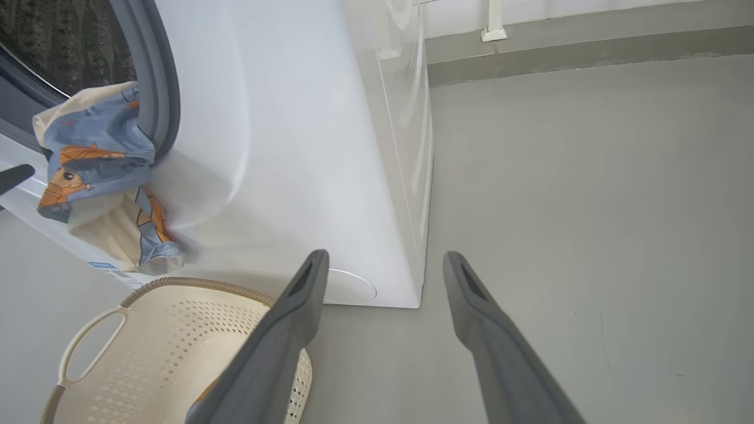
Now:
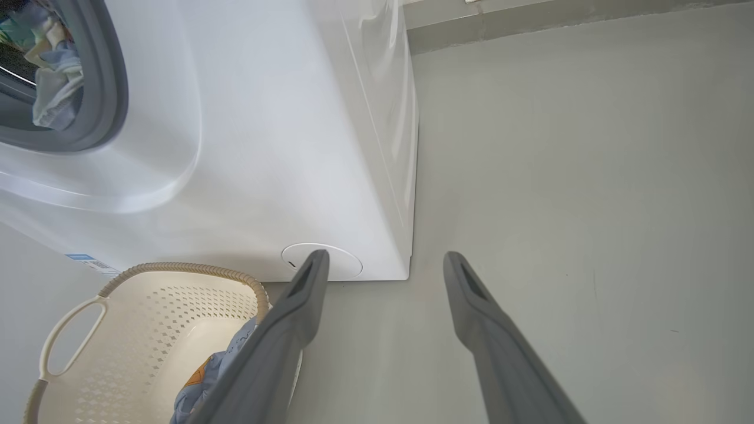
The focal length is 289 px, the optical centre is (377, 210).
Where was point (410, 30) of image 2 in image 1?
[430, 65]
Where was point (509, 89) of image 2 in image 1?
[521, 127]
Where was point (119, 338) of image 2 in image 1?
[135, 348]
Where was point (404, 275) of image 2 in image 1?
[416, 304]
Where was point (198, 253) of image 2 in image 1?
[219, 270]
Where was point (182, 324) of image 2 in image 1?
[195, 337]
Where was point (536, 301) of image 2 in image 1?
[545, 338]
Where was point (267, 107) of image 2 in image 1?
[310, 150]
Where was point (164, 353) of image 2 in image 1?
[175, 365]
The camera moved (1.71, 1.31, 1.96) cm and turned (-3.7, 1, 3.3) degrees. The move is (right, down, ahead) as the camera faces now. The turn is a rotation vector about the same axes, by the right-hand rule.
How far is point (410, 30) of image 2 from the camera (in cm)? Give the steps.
Match in image 1: (430, 65)
Lens distortion: small
Without the rotation = (430, 65) rotated by (3.7, -1, -3.3) degrees = (417, 38)
Parallax in y = 38 - 30 = 8 px, too small to triangulate
Estimated depth ≈ 75.2 cm
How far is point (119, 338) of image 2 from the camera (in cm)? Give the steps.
Match in image 1: (135, 348)
Lens distortion: too large to triangulate
Estimated depth ≈ 38.5 cm
